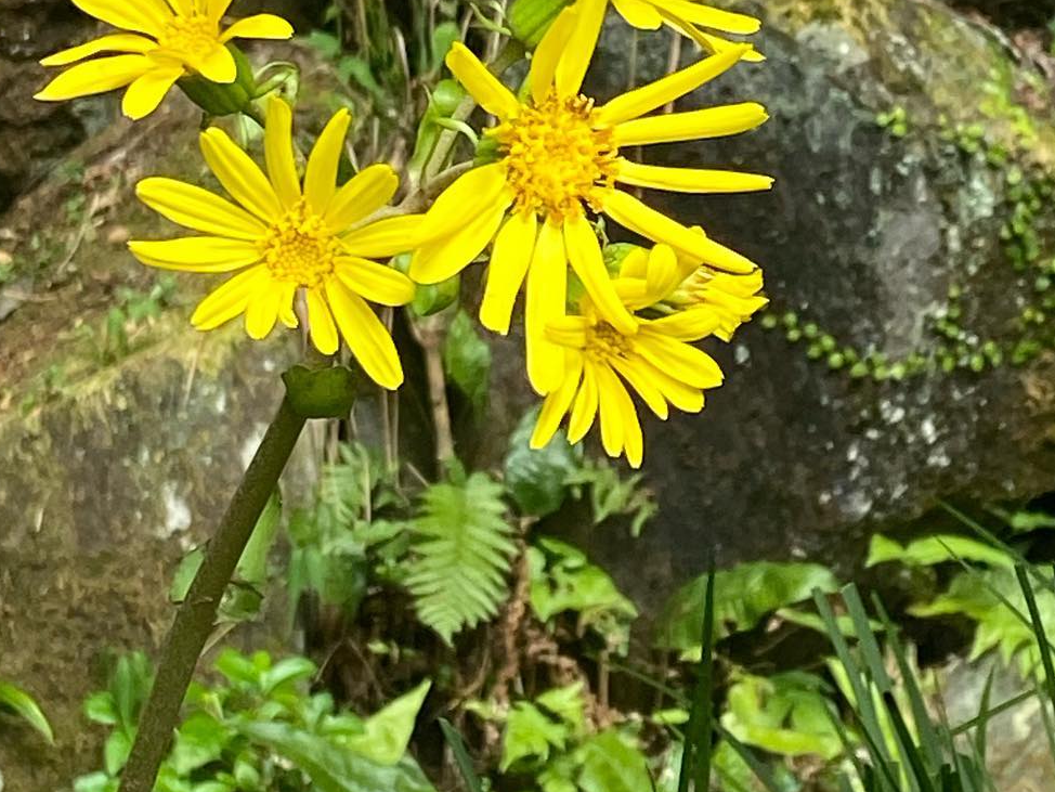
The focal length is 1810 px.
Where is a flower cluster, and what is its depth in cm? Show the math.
Location: (477, 203)
Edge pixels: (53, 83), (770, 183)
Size in pixels = √((770 - 53)² + (183 - 83)²) = 724 px
True size ≈ 10.5 cm
Distance from the camera = focal length · true size / size in pixels = 1810 · 10.5 / 724 = 26.2 cm
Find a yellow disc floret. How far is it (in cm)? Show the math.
Location: (558, 158)
Edge pixels: (546, 98), (571, 218)
Size in pixels = √((571 - 546)² + (218 - 98)²) = 123 px
True size ≈ 1.8 cm
Distance from the camera = focal length · true size / size in pixels = 1810 · 1.8 / 123 = 26.5 cm
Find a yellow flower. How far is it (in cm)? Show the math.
Location: (572, 181)
Edge pixels: (435, 284), (716, 43)
Size in pixels = √((716 - 435)² + (284 - 43)²) = 370 px
True size ≈ 5.3 cm
Distance from the camera = focal length · true size / size in pixels = 1810 · 5.3 / 370 = 25.9 cm
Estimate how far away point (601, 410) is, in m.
0.273
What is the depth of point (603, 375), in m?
0.273
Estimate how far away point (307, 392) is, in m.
0.246
